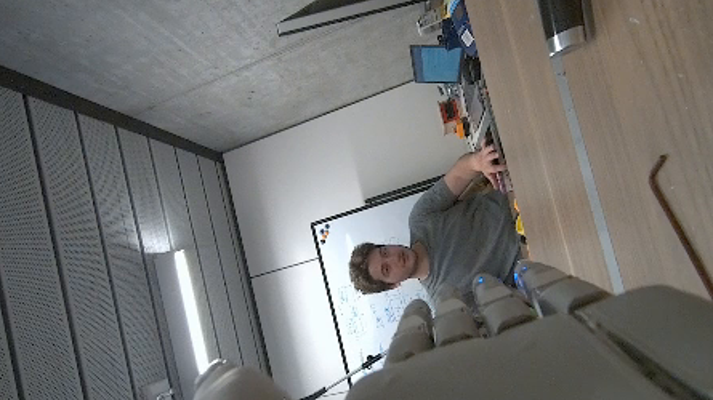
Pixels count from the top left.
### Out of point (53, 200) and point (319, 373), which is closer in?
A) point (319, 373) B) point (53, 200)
B

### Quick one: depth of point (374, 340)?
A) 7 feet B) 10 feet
A

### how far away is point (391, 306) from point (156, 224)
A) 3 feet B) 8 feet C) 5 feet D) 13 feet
C

